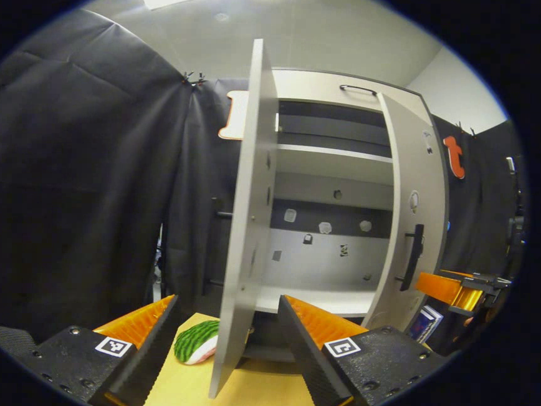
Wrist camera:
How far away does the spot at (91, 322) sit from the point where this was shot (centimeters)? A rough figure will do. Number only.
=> 26
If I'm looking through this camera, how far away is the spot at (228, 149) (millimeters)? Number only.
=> 779
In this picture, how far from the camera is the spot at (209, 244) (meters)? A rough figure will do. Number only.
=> 0.74
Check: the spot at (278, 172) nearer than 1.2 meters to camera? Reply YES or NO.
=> YES
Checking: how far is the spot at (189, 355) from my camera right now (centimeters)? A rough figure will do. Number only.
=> 38
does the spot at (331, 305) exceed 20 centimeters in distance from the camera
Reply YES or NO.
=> YES
